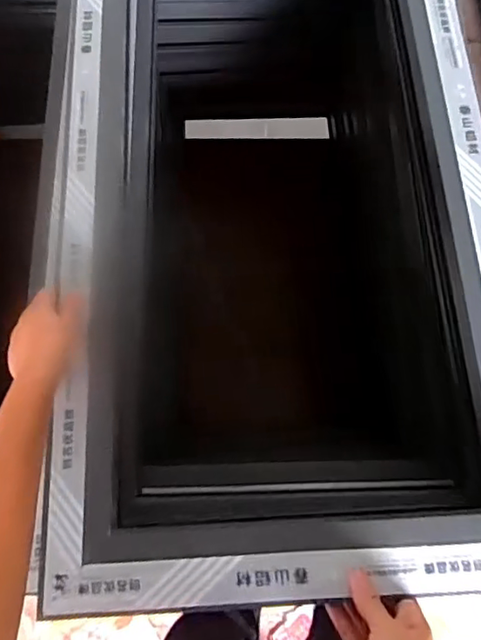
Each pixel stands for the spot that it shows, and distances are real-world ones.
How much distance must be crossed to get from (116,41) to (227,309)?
0.540 m

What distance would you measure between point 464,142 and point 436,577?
1.639 ft

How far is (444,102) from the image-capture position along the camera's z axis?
0.677 meters

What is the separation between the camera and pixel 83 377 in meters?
0.600

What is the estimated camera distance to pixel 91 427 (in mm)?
593

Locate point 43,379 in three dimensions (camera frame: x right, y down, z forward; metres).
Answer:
(-0.188, 0.053, 0.516)

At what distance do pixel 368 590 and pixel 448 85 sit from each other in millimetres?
607

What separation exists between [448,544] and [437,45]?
620 mm

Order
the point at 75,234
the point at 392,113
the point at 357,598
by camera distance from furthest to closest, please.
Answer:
the point at 392,113
the point at 75,234
the point at 357,598

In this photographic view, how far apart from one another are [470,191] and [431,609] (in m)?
1.141

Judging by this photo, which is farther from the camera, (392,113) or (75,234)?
(392,113)

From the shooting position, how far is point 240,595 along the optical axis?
0.568 meters

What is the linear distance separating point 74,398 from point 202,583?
22.6 centimetres

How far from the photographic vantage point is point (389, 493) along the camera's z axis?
689 millimetres

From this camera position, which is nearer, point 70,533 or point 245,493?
point 70,533

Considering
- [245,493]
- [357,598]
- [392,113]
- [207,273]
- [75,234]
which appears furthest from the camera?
[207,273]

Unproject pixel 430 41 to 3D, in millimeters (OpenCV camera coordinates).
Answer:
(267, -393, 696)

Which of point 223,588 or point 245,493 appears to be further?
point 245,493

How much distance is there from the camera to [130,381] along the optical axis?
2.176 ft

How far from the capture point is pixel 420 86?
2.269ft

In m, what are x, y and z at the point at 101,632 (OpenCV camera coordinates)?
(-0.320, 0.700, 1.336)

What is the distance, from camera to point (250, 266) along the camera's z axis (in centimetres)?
102.5

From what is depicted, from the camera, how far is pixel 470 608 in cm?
138.4
